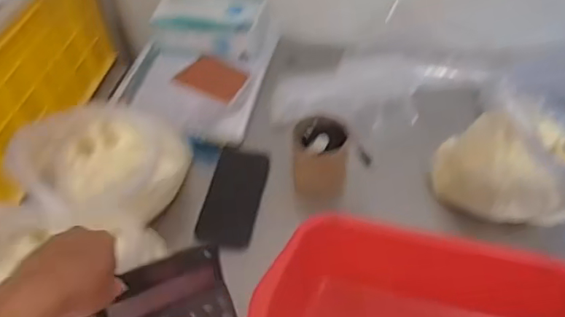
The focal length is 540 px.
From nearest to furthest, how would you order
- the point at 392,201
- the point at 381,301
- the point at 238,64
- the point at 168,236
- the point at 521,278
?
the point at 521,278
the point at 381,301
the point at 168,236
the point at 392,201
the point at 238,64

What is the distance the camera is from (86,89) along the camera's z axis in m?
1.082

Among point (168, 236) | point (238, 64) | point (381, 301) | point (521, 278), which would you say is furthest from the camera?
point (238, 64)

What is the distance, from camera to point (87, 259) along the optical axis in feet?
1.383

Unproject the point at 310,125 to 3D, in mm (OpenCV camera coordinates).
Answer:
(41, -48, 790)

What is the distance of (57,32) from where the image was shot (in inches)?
39.08

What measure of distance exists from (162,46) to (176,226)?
1.377ft

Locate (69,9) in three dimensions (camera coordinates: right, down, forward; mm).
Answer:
(-399, -279, 1022)

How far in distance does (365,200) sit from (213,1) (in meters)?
0.464

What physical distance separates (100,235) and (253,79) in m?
0.583

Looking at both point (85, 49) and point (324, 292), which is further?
point (85, 49)

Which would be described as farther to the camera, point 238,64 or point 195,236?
point 238,64

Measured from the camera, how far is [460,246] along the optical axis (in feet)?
1.836

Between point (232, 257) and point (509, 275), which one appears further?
point (232, 257)

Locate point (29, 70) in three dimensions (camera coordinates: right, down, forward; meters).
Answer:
(-0.428, -0.149, 0.925)

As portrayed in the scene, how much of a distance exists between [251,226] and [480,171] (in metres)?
0.329

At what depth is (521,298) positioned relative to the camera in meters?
0.521

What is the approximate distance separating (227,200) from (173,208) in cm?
8.0

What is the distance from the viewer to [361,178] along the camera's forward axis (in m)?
0.877

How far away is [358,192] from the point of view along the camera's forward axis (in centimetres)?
87.6

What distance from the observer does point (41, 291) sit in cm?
38.0

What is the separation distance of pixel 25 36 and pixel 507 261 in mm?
807

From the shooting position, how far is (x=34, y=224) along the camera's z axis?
0.667 meters
